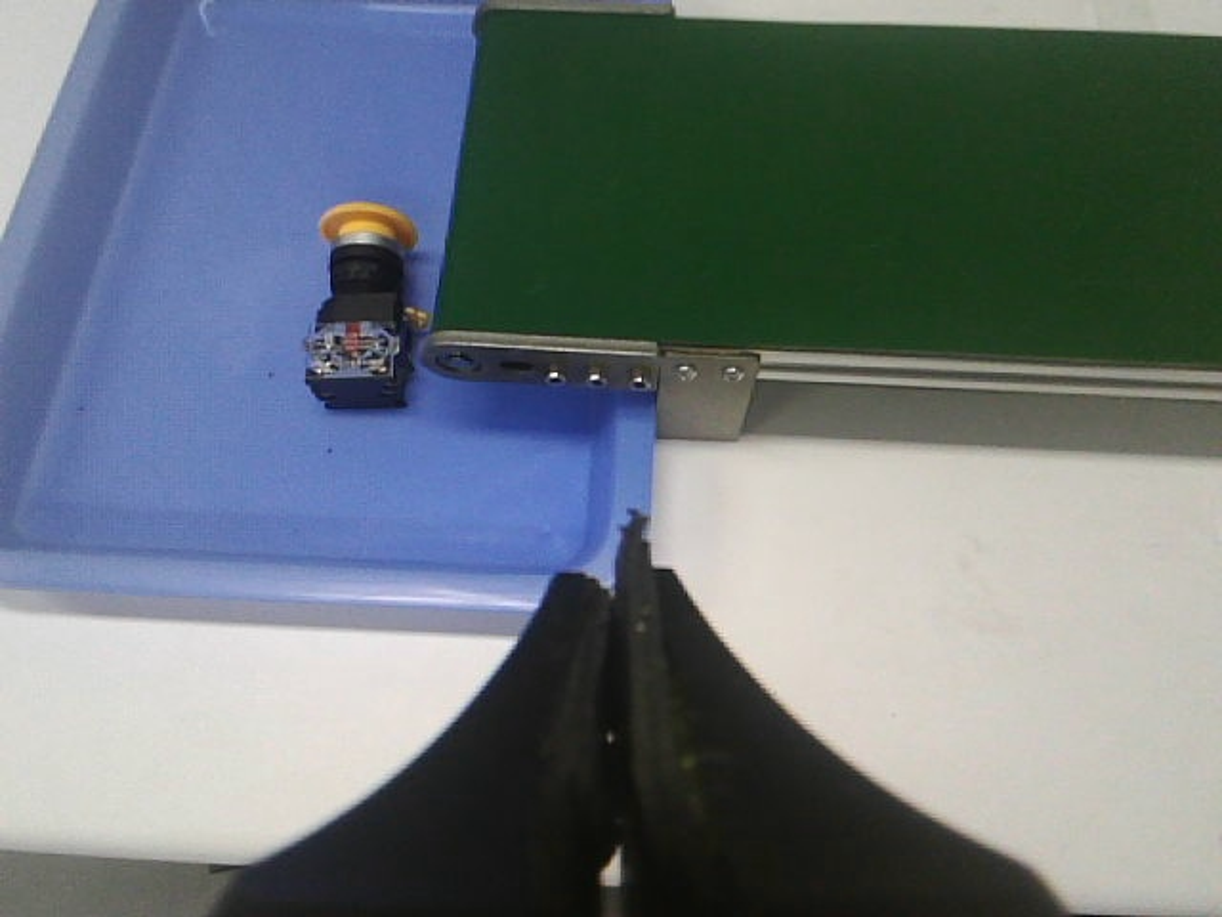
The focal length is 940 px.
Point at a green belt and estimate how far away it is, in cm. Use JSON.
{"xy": [841, 191], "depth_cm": 33.2}
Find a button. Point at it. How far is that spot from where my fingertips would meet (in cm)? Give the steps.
Where the fingertips would meet: at (608, 688), depth ≈ 11.6 cm
Button: at (359, 312), depth ≈ 36.1 cm
Ahead = object depth - fingertip depth = 36.1 - 11.6 = 24.5 cm
Right of the fingertips ≈ -9.6 cm
Down from the fingertips ≈ -7.4 cm
Distance = sqrt(ahead^2 + right^2 + down^2) = sqrt(24.5^2 + (-9.6)^2 + (-7.4)^2) = 27.3 cm
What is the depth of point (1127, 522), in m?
0.356
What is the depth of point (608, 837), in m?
0.097
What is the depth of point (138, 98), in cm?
41.8
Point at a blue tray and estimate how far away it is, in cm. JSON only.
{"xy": [115, 287], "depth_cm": 39.7}
